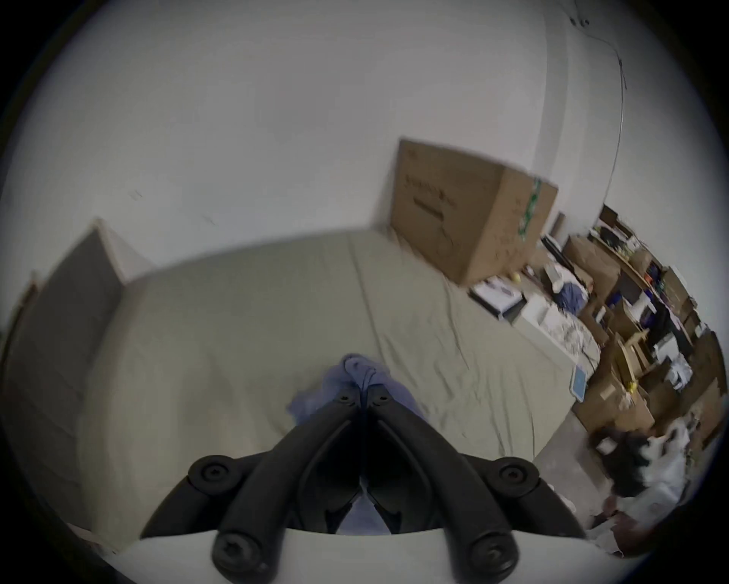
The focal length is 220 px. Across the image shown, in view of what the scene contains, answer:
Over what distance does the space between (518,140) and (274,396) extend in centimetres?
216.7

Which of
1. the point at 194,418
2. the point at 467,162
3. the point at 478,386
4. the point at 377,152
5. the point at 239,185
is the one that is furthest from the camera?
the point at 377,152

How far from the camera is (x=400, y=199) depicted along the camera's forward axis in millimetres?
1027

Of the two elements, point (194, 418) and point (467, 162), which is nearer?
point (194, 418)

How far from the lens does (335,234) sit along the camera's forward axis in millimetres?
1021

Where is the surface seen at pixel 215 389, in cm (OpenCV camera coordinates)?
(-34.6, 22.2, 38.9)

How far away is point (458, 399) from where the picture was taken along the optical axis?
436mm

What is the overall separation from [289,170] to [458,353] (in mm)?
955

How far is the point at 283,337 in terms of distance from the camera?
1.740 ft

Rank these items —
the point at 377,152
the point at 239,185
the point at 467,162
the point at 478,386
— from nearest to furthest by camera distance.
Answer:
the point at 478,386 → the point at 467,162 → the point at 239,185 → the point at 377,152

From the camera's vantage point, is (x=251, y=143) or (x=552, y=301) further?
(x=552, y=301)

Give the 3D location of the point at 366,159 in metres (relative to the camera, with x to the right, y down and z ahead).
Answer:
(0.008, -0.650, 0.924)

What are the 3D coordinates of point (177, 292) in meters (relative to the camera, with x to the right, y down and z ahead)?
(-0.708, -0.002, 0.612)

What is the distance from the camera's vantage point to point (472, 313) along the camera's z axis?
67.0cm

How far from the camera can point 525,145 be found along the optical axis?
3.960 feet

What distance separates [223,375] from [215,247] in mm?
721

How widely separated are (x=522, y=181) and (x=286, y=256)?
94.0 cm

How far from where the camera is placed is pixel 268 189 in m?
0.828

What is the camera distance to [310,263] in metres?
0.808

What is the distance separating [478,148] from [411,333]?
4.416 ft

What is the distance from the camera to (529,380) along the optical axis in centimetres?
47.2

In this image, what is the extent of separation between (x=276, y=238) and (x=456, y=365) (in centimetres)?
91.3
